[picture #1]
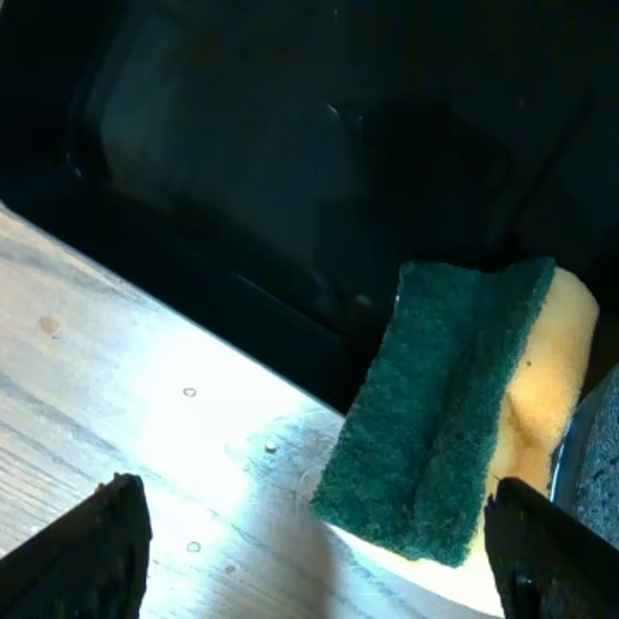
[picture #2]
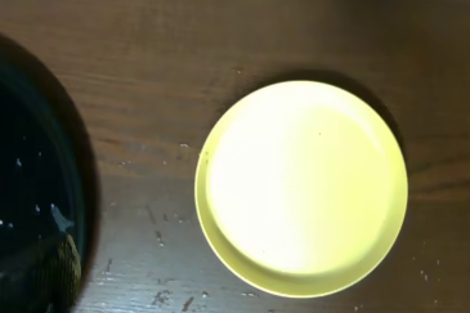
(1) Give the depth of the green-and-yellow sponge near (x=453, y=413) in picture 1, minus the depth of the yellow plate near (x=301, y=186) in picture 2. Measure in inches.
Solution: -9.5 inches
